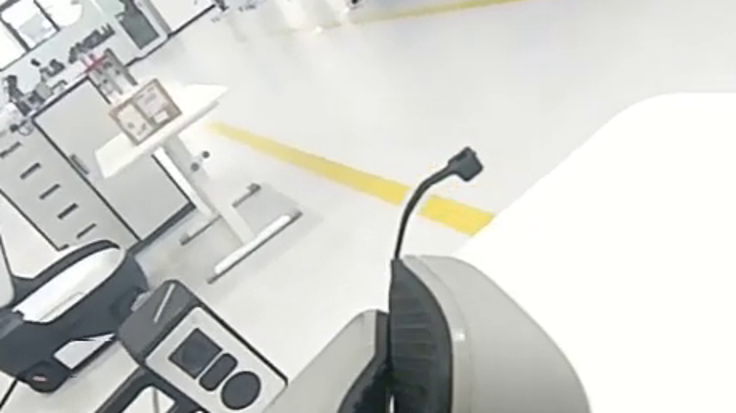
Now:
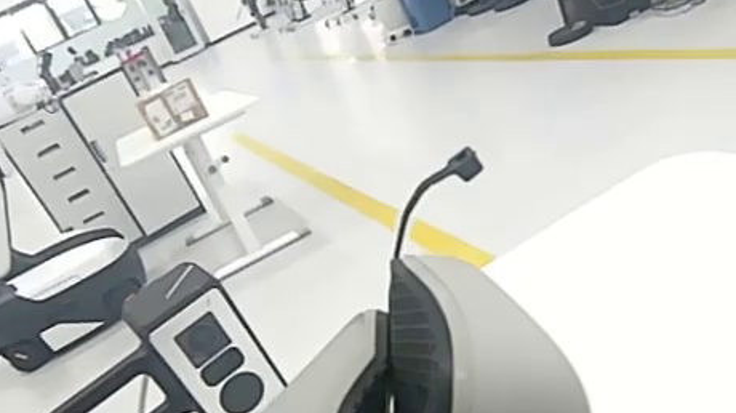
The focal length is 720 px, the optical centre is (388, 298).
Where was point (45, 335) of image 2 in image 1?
[59, 354]
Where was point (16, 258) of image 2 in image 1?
[18, 283]
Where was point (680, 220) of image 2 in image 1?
[652, 170]
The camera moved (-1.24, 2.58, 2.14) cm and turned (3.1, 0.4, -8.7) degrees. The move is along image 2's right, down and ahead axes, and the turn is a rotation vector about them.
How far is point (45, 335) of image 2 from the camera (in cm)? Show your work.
Same point in image 1: (59, 354)
Lens distortion: small
Without the rotation = (59, 354) rotated by (-3.1, -0.4, 8.7) degrees = (44, 342)
Parallax in y = 342 − 335 = 7 px, too small to triangulate
Depth ≈ 279.2 cm
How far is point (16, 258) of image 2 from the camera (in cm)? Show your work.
Same point in image 1: (18, 283)
Lens distortion: small
Without the rotation = (18, 283) rotated by (-3.1, -0.4, 8.7) degrees = (16, 266)
Parallax in y = 266 − 258 = 8 px, too small to triangulate
Depth ≈ 288.0 cm
